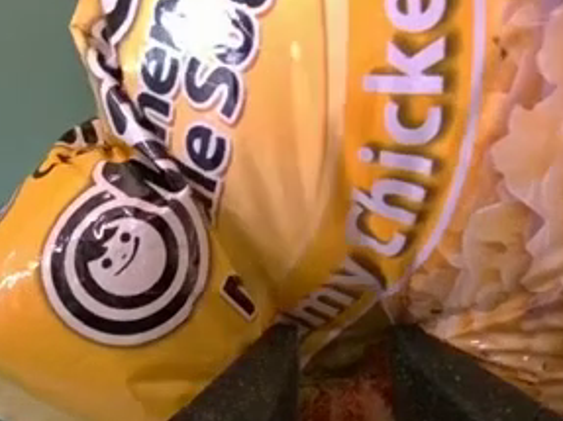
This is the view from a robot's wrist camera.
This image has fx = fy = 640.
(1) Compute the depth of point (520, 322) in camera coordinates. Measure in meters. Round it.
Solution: Approximately 0.09 meters
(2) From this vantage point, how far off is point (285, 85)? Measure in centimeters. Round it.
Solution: Approximately 9 centimeters
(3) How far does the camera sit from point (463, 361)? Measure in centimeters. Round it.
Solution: Approximately 9 centimeters
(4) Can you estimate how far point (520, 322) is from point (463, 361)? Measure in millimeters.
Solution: Approximately 10 millimeters
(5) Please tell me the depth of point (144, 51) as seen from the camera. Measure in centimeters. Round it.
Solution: Approximately 9 centimeters
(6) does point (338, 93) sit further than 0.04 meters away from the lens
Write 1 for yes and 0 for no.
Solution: 1
